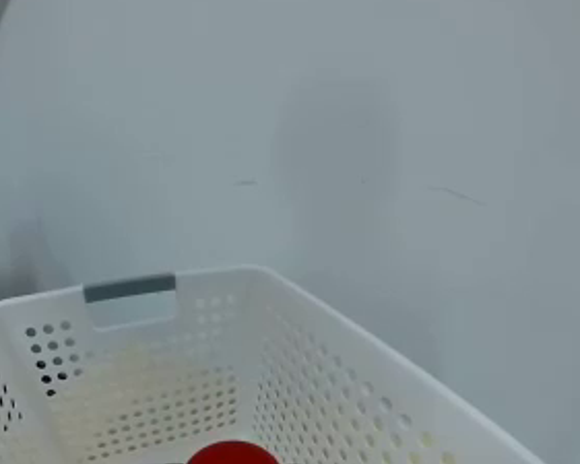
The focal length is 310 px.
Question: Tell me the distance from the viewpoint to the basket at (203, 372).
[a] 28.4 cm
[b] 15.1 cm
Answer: [a]

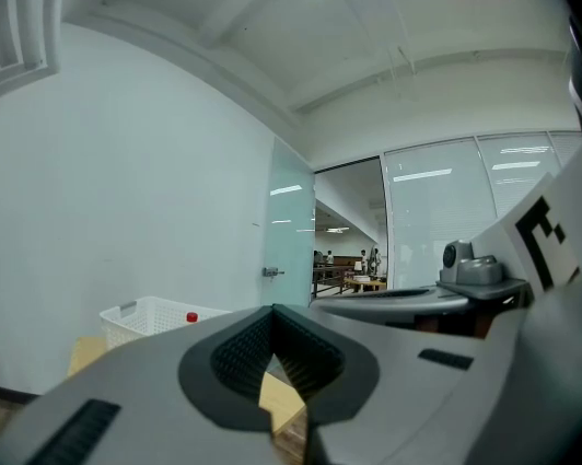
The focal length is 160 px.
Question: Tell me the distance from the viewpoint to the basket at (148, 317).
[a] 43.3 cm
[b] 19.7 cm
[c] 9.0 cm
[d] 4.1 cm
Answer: [a]

